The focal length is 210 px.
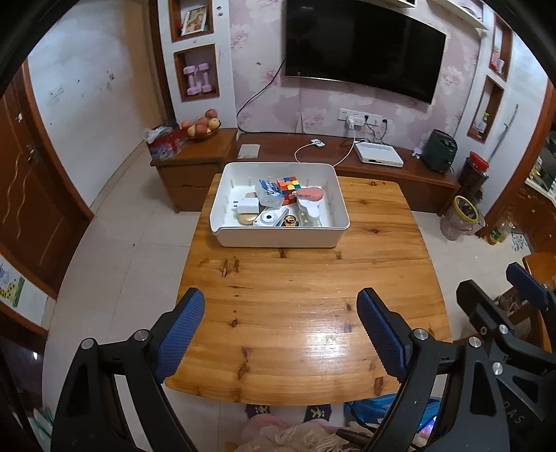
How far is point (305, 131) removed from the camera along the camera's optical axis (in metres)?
1.424

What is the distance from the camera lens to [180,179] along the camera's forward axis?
1186 millimetres

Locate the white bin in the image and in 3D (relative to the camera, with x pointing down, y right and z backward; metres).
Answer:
[278, 234], at (0.003, -0.001, -0.448)

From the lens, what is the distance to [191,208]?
4.637 ft

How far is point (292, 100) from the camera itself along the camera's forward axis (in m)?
1.232

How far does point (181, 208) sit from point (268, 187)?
109.7 centimetres

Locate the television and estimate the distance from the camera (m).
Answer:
[361,58], 0.893 m

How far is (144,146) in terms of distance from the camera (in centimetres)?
210.3

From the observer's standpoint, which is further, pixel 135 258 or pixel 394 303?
pixel 135 258

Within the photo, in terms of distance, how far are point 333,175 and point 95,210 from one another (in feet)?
6.826

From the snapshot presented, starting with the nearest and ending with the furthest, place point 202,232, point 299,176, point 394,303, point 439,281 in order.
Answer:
point 394,303
point 202,232
point 299,176
point 439,281

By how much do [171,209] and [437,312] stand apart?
164.4 cm

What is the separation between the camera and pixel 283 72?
1071mm

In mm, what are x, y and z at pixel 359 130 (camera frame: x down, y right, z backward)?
(-747, 593, -1366)

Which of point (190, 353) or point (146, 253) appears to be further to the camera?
point (146, 253)

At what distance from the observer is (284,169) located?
1.925ft

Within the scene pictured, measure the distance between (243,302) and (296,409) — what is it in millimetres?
740

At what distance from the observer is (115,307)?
962 mm

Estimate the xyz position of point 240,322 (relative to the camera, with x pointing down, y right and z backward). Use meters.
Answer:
(0.178, -0.075, -0.391)
